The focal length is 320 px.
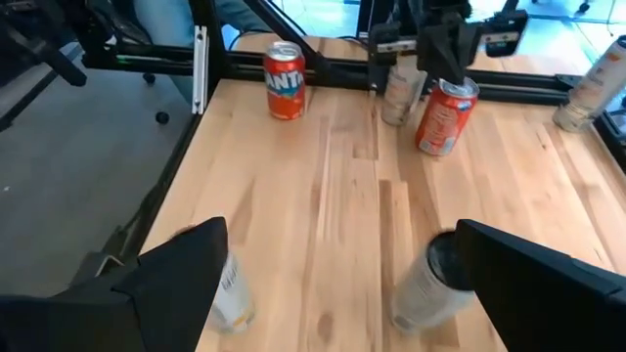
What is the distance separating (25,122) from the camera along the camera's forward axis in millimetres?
1751

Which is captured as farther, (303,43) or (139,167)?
(139,167)

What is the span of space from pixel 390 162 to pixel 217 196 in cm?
27.9

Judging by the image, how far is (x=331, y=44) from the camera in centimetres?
72.9

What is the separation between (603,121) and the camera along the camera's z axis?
57.3 cm

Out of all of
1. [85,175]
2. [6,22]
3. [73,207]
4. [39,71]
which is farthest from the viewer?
[39,71]

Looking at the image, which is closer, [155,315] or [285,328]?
[155,315]

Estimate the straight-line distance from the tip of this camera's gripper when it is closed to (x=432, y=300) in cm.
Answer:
20.2

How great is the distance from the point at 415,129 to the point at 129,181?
1457 millimetres

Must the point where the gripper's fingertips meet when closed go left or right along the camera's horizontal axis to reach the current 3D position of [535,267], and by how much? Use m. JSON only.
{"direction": "right", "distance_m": 0.040}

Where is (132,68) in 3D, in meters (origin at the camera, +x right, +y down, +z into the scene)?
(-0.395, -0.226, 0.662)

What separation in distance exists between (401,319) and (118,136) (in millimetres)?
1844

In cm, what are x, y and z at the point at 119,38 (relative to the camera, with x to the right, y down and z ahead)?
(-41.5, -28.5, 65.0)

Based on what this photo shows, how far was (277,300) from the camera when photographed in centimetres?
38.5

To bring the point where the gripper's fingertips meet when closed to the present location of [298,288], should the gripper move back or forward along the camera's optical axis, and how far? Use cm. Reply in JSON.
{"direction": "forward", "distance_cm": 28.5}

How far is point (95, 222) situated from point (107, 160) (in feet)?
1.212

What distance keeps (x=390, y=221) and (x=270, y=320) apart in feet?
0.686

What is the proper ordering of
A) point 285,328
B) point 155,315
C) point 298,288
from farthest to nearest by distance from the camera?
point 298,288 → point 285,328 → point 155,315

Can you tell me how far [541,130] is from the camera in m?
0.580

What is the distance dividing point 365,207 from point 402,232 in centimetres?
6.3

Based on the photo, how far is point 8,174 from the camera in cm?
152.7

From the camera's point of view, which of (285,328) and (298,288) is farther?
(298,288)

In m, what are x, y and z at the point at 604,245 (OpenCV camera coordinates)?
(0.401, 0.098, 0.441)

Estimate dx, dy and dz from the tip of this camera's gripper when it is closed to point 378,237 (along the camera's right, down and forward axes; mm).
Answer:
(71, 66, 331)

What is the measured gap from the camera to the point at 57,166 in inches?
61.64

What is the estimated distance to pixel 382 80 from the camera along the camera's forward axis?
23.96 inches

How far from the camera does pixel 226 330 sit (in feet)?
1.147
